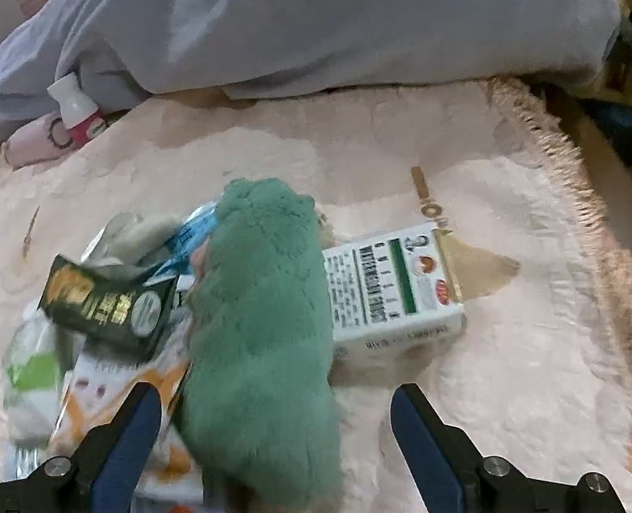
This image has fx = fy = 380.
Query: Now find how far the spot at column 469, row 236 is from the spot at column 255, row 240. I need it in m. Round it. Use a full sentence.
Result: The 3D distance between the spot at column 255, row 240 and the spot at column 469, row 236 comes to 0.13 m.
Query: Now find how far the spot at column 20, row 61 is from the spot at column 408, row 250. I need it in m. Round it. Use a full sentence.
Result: The 3D distance between the spot at column 408, row 250 and the spot at column 20, row 61 comes to 0.56 m.
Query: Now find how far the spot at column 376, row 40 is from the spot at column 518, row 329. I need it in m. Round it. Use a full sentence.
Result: The 3D distance between the spot at column 518, row 329 and the spot at column 376, row 40 comes to 0.19 m.
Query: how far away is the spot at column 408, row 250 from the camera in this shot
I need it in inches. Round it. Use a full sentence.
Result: The spot at column 408, row 250 lies at roughly 7 in from the camera.
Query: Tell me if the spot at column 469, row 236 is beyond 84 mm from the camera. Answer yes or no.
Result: yes
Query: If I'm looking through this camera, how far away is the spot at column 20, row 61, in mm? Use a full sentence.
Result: Along the camera's viewing axis, the spot at column 20, row 61 is 363 mm out.
